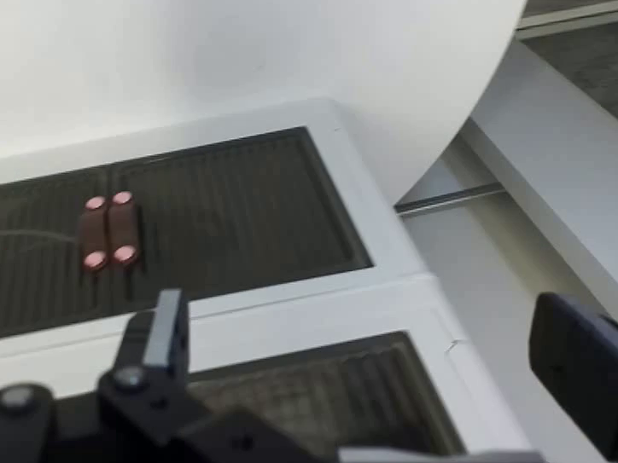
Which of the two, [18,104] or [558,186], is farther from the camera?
[558,186]

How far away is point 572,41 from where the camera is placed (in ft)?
4.38

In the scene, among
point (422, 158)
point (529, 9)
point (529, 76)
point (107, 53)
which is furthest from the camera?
point (529, 9)

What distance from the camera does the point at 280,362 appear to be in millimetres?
396

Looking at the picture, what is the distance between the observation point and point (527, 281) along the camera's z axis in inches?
29.68

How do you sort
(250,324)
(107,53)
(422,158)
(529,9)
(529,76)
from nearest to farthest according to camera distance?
(250,324), (107,53), (422,158), (529,76), (529,9)

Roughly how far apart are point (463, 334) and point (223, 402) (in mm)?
157

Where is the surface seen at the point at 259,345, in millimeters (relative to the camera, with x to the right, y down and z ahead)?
(-33, 75, 405)

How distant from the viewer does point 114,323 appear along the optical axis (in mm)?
418

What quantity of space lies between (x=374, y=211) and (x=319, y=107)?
0.549 ft

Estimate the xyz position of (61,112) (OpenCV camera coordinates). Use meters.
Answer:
(-0.232, -0.112, 0.570)

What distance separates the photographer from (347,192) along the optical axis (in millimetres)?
522

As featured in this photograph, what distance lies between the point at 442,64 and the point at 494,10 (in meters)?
0.07

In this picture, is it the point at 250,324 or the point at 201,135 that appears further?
the point at 201,135

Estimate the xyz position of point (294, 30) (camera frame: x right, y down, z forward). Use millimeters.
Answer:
(-15, -185, 580)

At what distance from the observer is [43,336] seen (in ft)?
1.35

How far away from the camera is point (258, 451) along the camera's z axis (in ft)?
0.29

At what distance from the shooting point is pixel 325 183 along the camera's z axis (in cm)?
53.5

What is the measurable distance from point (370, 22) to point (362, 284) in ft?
0.91

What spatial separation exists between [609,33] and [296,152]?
104.0 cm

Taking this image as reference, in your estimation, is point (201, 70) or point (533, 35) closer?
point (201, 70)

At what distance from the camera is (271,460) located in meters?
0.09

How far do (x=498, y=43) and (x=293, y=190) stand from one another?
269mm
